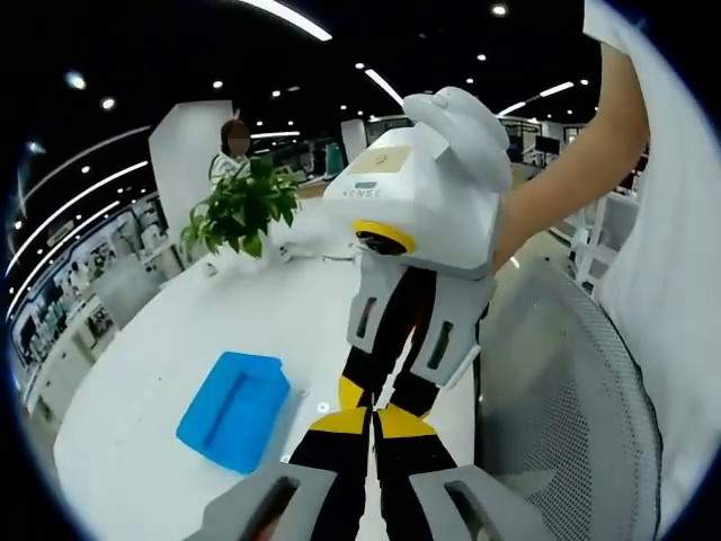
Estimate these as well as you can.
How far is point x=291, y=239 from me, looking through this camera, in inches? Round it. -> 34 inches.
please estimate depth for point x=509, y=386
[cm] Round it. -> 24 centimeters.
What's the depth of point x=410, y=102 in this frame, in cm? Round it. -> 7 centimeters.
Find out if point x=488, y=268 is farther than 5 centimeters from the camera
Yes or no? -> Yes.
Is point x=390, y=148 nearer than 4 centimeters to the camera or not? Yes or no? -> No.
